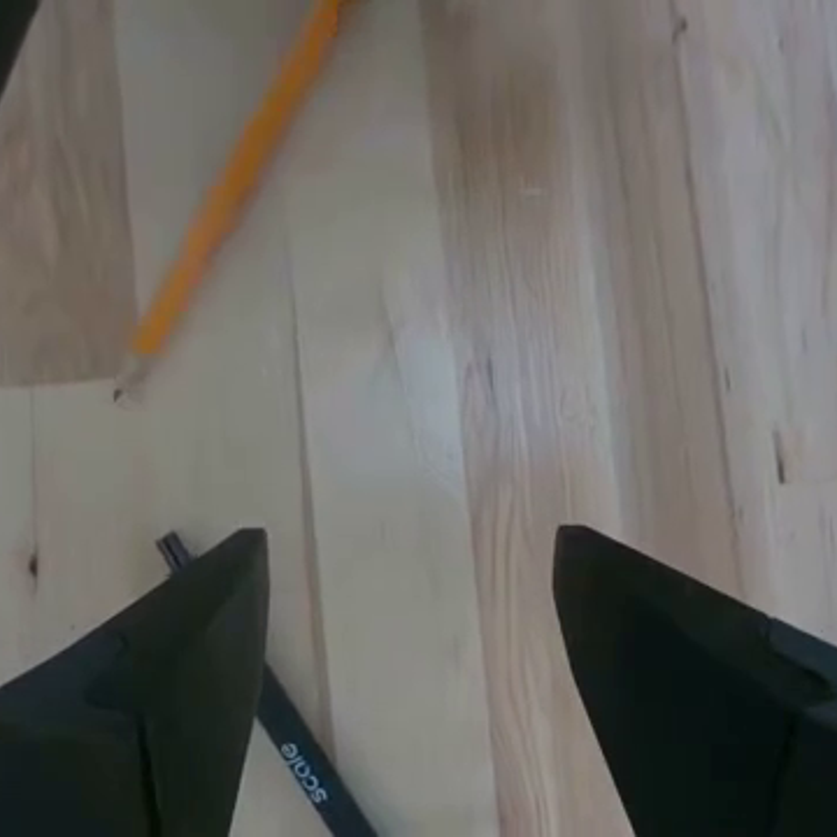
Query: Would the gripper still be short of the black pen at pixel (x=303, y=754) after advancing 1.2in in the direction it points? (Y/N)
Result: Y.
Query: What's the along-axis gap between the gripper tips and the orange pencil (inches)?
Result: Around 5.1in.
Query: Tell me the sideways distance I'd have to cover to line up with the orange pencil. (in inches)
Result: Left: 1.4in.
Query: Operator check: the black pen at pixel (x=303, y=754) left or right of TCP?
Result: Left.
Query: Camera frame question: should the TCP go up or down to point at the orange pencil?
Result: Up.
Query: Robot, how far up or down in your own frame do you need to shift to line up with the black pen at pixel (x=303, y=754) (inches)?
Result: Down: 3.8in.
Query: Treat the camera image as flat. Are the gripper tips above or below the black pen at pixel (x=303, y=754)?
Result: Above.
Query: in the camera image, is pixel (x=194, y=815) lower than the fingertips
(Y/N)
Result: Y.
